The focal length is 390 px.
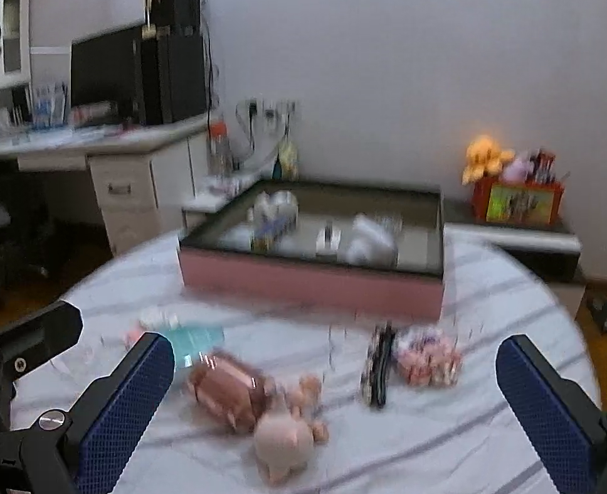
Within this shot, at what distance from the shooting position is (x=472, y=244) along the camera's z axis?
479mm

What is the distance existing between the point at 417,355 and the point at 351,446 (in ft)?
0.30

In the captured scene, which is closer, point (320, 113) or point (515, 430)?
point (515, 430)

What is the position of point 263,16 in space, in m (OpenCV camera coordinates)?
(-0.179, -0.926, 1.359)

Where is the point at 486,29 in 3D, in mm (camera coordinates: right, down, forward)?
(669, -803, 1151)

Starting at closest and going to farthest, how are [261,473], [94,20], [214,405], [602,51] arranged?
1. [261,473]
2. [214,405]
3. [602,51]
4. [94,20]

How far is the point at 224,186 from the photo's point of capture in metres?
1.48

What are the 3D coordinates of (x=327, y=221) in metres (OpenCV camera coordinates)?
(0.035, -0.036, 0.555)

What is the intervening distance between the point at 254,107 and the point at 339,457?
150.8 cm

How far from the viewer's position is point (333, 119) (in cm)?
147.9

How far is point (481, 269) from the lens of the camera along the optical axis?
0.42 metres

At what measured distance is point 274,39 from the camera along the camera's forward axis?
1.39 metres

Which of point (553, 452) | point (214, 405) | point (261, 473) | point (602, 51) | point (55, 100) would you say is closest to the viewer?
point (553, 452)

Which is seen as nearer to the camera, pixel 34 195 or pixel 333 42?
pixel 333 42

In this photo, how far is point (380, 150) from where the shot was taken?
148.3 cm

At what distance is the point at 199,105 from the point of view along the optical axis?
1.48 m

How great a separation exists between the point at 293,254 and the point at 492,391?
21.5cm

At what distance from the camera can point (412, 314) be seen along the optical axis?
34.9cm

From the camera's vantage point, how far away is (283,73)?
57.00 inches

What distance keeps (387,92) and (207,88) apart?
750 mm

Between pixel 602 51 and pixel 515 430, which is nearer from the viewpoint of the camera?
pixel 515 430

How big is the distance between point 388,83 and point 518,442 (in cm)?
138.2

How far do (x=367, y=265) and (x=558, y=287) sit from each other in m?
1.12
